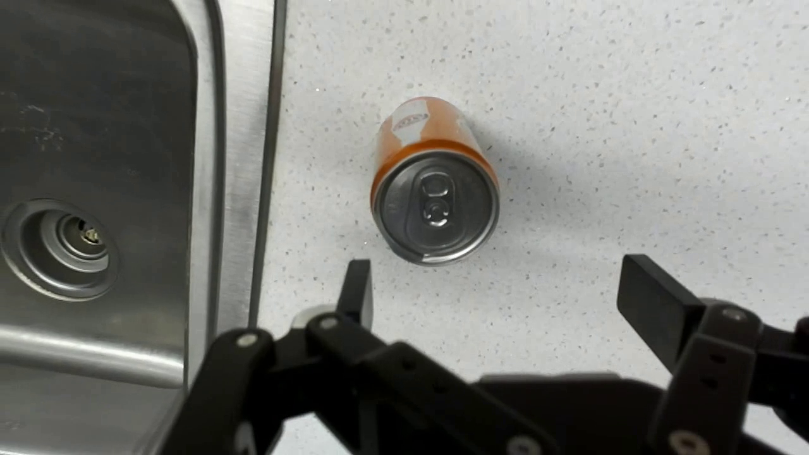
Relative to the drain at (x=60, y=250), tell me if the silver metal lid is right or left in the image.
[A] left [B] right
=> [B] right
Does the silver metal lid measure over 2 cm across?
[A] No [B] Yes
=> [B] Yes
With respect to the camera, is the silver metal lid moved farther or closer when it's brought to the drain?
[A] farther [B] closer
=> [A] farther
